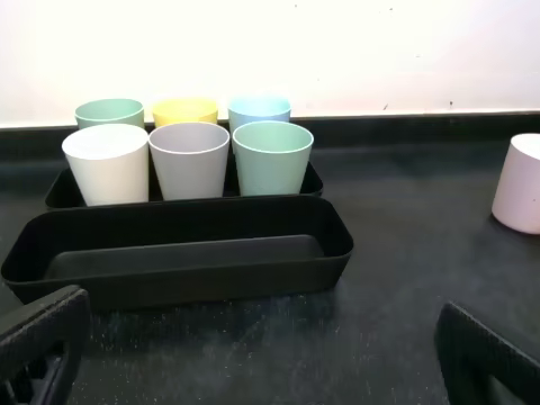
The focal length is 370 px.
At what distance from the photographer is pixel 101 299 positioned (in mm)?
254

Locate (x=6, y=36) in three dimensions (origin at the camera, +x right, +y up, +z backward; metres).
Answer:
(-0.286, 0.180, -0.372)

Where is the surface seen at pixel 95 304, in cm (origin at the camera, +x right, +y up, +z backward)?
(-12.7, -7.4, -25.5)

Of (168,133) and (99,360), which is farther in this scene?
(168,133)

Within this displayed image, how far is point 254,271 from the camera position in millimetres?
259

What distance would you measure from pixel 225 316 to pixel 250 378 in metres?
0.05

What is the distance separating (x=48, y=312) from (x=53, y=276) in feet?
0.81

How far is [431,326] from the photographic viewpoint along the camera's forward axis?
27.6 centimetres

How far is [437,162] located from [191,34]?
0.36 metres

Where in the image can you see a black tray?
[178, 264]

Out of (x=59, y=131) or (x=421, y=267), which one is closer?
(x=421, y=267)

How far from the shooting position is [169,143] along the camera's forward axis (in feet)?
1.13

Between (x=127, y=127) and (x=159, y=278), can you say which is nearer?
(x=159, y=278)

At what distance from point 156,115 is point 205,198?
0.12m

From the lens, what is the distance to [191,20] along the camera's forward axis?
1.334 feet

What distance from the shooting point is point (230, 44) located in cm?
42.9

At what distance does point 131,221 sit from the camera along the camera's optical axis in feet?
1.01

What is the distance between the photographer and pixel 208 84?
1.468ft
